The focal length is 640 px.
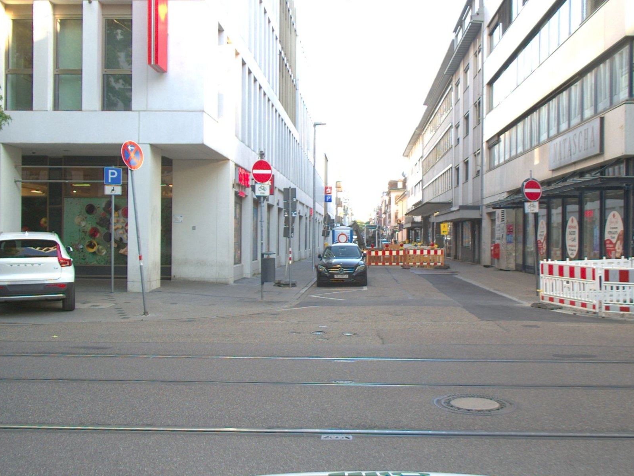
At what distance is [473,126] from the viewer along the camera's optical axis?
4022 centimetres

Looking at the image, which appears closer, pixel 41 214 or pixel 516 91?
pixel 41 214

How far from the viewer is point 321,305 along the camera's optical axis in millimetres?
15666

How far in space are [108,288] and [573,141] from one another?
1515 centimetres

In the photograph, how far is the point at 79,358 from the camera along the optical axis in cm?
848

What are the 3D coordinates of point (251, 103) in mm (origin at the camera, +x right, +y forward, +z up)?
(-2534, 24737, 4931)

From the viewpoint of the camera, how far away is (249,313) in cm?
1408

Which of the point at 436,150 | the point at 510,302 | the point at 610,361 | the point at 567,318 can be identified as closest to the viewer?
the point at 610,361

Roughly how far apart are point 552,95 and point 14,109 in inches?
715

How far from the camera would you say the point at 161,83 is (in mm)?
17329

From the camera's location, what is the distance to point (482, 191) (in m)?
36.6

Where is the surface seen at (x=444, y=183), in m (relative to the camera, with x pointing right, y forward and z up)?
(10.97, 54.49, 4.48)

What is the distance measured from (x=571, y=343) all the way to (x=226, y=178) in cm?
1353

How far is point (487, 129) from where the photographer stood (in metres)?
35.2

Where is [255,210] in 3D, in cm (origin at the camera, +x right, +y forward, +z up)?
(-269, 2822, 117)

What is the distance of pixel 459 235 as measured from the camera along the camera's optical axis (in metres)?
46.3

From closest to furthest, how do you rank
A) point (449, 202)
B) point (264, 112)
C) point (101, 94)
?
point (101, 94) → point (264, 112) → point (449, 202)

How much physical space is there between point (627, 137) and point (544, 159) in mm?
7505

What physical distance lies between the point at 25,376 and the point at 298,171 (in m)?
36.4

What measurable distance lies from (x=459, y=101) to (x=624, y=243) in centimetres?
2946

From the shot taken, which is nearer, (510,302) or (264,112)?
(510,302)

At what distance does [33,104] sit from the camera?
1746cm

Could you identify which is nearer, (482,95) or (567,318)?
(567,318)
